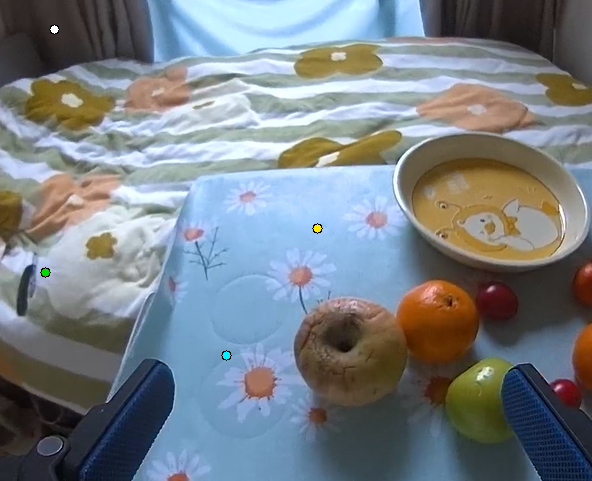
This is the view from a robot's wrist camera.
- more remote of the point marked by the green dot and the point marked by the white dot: the point marked by the white dot
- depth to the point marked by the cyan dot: 29.6 cm
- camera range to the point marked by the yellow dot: 37.9 cm
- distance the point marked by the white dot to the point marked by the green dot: 116.8 cm
